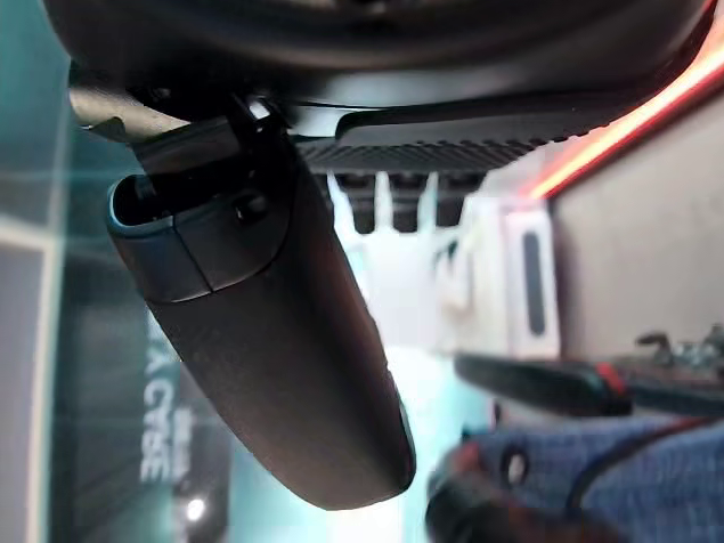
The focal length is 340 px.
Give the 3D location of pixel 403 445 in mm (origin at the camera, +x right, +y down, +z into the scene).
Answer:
(11, 48, 94)

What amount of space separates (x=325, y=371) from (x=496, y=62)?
0.062 metres

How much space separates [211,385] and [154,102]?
52 mm

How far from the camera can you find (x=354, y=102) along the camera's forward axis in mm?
57

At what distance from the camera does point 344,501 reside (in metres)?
0.095

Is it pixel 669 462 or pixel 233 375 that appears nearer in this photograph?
pixel 233 375

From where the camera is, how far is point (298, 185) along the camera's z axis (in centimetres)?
6.3

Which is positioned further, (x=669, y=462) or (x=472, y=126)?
(x=669, y=462)

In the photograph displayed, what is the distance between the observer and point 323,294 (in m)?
0.068

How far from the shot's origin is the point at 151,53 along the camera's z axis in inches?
1.80

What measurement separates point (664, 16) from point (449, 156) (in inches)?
1.48

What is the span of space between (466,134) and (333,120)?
2.4 centimetres

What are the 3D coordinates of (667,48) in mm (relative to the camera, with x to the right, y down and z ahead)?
(44, -32, 50)

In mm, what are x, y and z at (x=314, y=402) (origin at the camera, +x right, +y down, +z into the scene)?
(-11, 29, 76)

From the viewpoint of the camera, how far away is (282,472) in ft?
0.285

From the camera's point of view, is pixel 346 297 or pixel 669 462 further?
pixel 669 462

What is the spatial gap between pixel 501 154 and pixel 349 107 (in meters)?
0.035

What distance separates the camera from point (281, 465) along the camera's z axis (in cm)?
8.6

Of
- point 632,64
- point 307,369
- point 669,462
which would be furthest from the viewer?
point 669,462

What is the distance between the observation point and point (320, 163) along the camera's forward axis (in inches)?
3.18

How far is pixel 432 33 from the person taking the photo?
1.78 inches

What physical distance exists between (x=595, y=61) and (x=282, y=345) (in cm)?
6.8

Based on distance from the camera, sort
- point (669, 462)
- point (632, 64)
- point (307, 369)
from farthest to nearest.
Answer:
point (669, 462), point (307, 369), point (632, 64)
